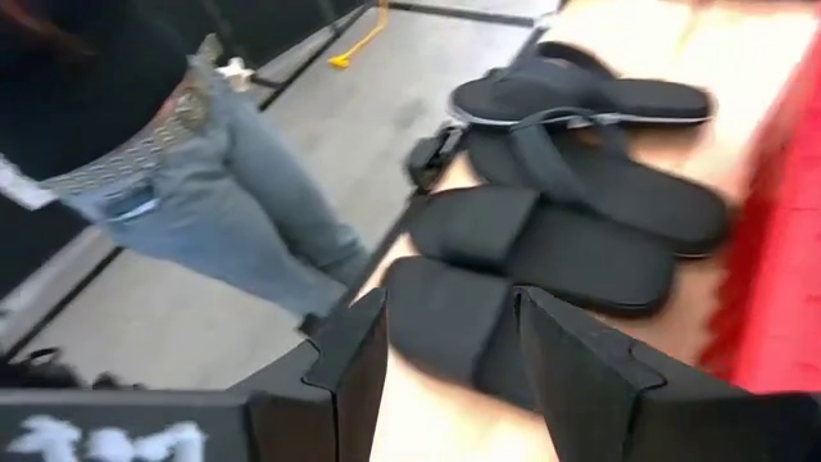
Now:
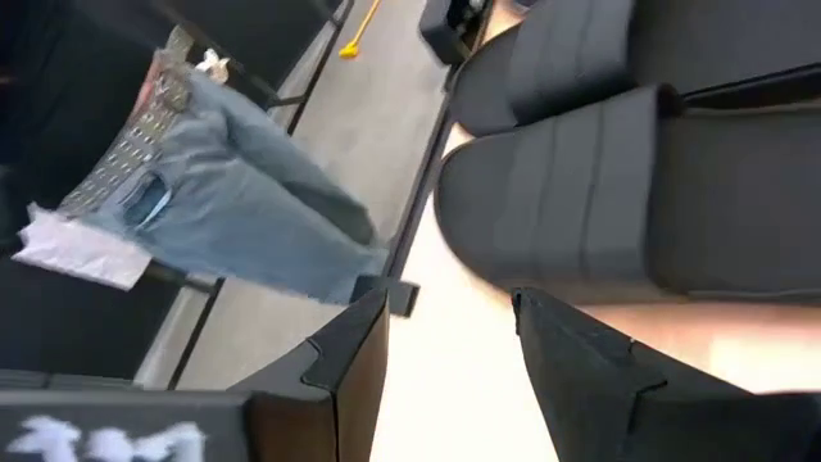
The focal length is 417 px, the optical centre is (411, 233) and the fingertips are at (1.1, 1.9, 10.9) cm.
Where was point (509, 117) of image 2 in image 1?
[441, 252]
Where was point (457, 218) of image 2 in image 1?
[393, 307]
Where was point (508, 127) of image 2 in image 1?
[437, 257]
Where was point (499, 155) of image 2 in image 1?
[427, 277]
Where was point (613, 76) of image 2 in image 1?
[497, 264]
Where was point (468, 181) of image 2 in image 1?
[405, 284]
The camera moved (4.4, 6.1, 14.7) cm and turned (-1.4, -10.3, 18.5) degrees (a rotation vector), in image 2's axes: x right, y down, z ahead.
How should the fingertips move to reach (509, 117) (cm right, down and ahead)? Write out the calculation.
Match in image 1: (441, 252)
Lens distortion: small
Without the rotation = (441, 252) rotated by (1.4, 10.3, -18.5) degrees = (520, 219)
Shift in y = 219 - 117 = 102 px
Pixels from centre = 219 - 233 = -14 px
Depth = (focal length * move down - pixels from centre * move ahead) / shift = (417 * 6.1 - (-14) * 14.7) / 102 = (2543.7 - (-205.8)) / 102 = 2749.5 / 102 = 27.0 cm
Right of the camera = (x - centre x) * depth / focal length = (509 - 411) * 27.0 / 417 = 6.3 cm
Down from the camera = (y - centre y) * depth / focal length = (117 - 233) * 27.0 / 417 = -7.5 cm
Offset = (right, down, depth) - fingertips = (6.3, -7.5, 27.0) - (1.1, 1.9, 10.9) = (5.2, -9.4, 16.1) cm
Between the fingers? no
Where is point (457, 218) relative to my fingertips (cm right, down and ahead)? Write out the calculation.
Match in image 1: (393, 307)
Lens distortion: small
Without the rotation = (393, 307) rotated by (1.4, 10.3, -18.5) degrees = (490, 287)
Shift in y = 287 - 218 = 69 px
Pixels from centre = 287 - 233 = 54 px
Depth = (focal length * move down - pixels from centre * move ahead) / shift = (417 * 6.1 - 54 * 14.7) / 69 = (2543.7 - 793.8) / 69 = 1749.9 / 69 = 25.4 cm
Right of the camera = (x - centre x) * depth / focal length = (457 - 411) * 25.4 / 417 = 2.8 cm
Down from the camera = (y - centre y) * depth / focal length = (218 - 233) * 25.4 / 417 = -0.9 cm
Offset = (right, down, depth) - fingertips = (2.8, -0.9, 25.4) - (1.1, 1.9, 10.9) = (1.7, -2.8, 14.5) cm
Between the fingers? no
